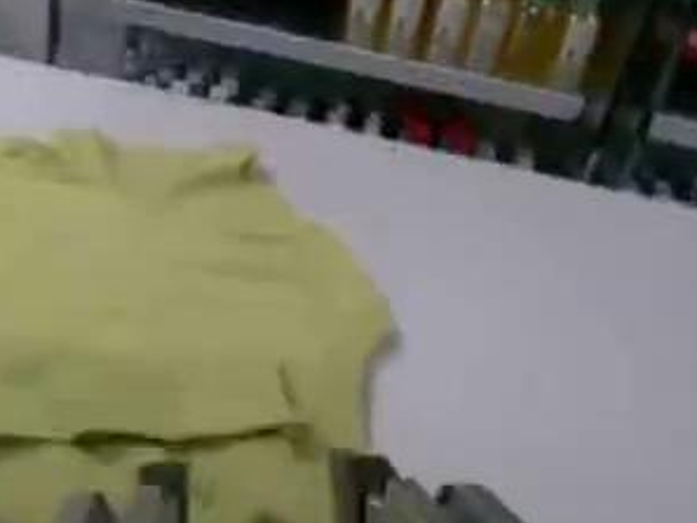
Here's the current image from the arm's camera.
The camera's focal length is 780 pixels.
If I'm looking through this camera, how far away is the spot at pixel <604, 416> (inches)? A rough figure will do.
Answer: 16 in
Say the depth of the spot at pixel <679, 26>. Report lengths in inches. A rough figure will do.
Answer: 50 in
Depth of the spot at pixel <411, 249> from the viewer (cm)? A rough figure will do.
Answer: 52 cm
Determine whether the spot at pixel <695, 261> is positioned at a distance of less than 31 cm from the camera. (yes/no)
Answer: No
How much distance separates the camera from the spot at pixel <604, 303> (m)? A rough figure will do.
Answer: 0.52 m
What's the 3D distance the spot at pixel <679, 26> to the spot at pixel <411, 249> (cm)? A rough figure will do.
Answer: 94 cm
